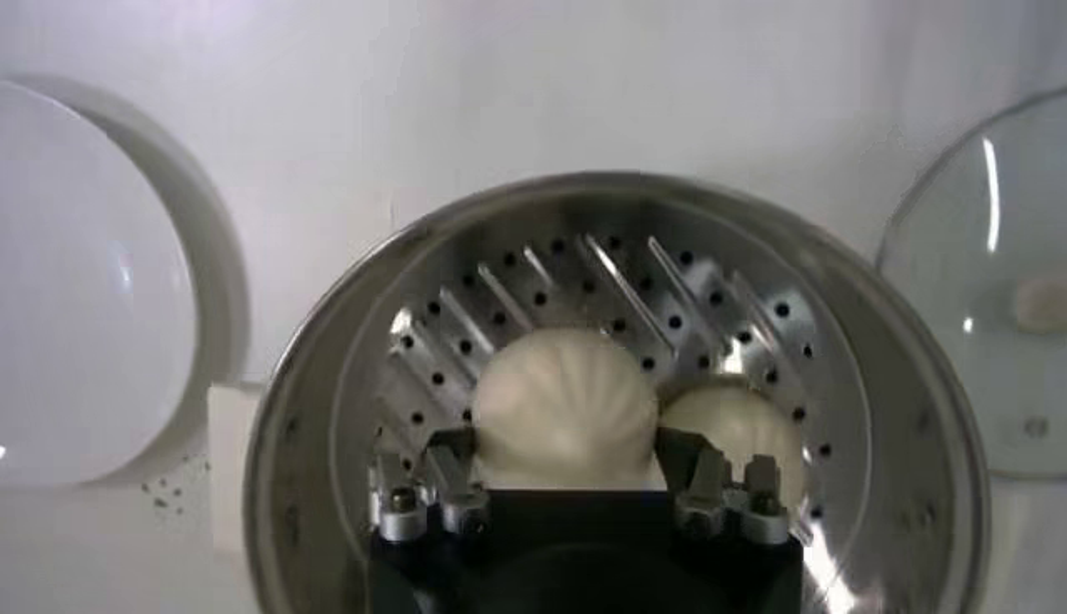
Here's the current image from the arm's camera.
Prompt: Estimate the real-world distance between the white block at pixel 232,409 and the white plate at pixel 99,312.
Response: 11.8 inches

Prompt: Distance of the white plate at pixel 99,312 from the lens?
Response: 17.2 inches

